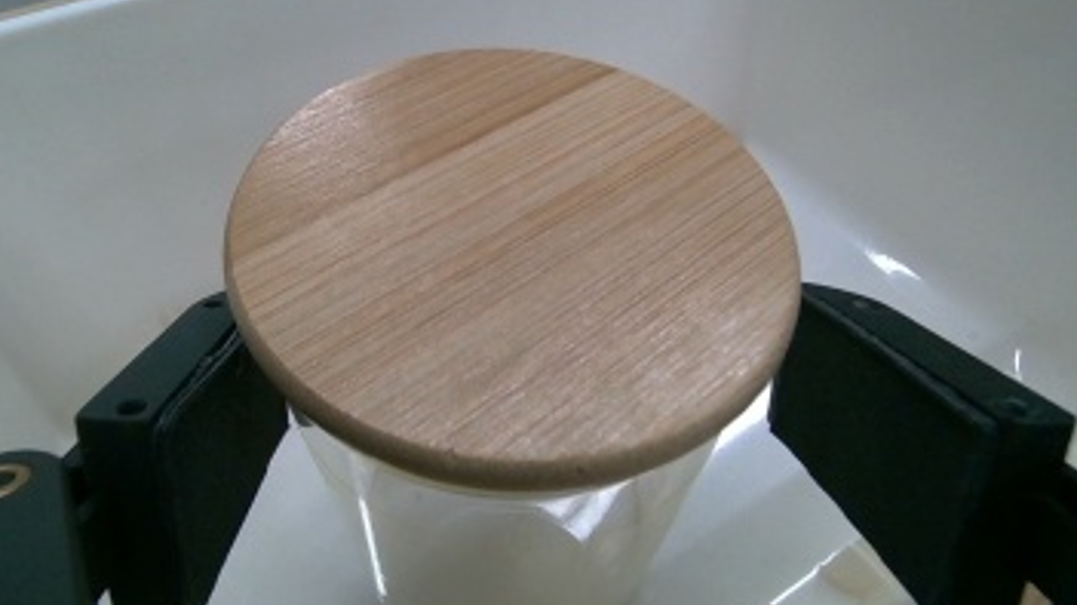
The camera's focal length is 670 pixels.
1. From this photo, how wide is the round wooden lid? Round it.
6 cm.
